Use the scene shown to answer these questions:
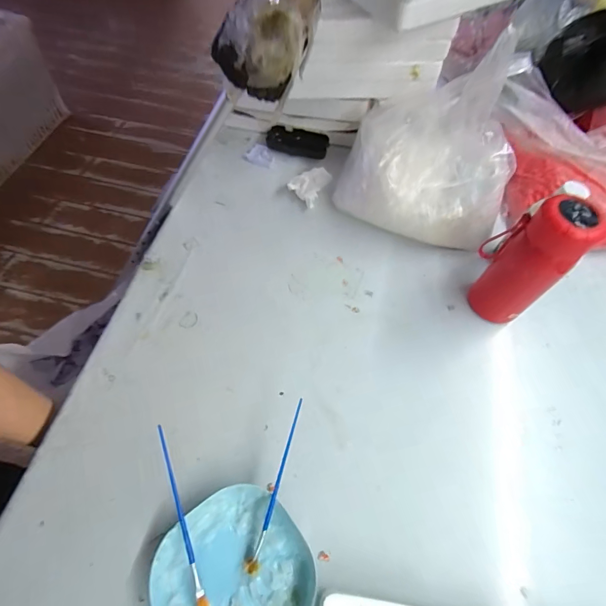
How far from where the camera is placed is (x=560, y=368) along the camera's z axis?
1.543ft

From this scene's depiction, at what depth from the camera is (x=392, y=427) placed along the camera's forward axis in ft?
1.42

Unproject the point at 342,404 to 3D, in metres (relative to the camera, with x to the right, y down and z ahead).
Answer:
(0.048, 0.122, 0.436)

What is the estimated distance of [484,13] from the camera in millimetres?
738

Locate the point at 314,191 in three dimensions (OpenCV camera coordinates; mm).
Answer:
(19, -182, 590)

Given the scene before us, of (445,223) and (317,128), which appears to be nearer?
(445,223)

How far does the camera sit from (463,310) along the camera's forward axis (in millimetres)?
511

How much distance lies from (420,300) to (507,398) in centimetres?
16.3

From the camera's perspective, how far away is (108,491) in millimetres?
373

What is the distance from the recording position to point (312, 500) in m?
0.38

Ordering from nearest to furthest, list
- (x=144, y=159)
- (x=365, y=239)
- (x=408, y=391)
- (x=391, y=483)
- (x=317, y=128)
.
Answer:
1. (x=391, y=483)
2. (x=408, y=391)
3. (x=365, y=239)
4. (x=317, y=128)
5. (x=144, y=159)

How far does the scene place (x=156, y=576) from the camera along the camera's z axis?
1.052ft

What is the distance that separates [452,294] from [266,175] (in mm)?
368

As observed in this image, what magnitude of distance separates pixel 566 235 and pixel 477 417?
229mm

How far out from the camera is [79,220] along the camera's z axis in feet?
5.04

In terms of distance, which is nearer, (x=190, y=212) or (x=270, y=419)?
(x=270, y=419)

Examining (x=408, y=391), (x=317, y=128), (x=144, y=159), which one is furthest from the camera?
(x=144, y=159)

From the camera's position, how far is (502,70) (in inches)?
18.39

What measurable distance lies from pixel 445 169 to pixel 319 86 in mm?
247

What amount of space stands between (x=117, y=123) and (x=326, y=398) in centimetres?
208.4

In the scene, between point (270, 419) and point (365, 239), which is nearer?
point (270, 419)

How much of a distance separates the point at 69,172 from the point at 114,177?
0.740ft

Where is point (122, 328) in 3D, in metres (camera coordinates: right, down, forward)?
(-0.232, 0.033, 0.466)
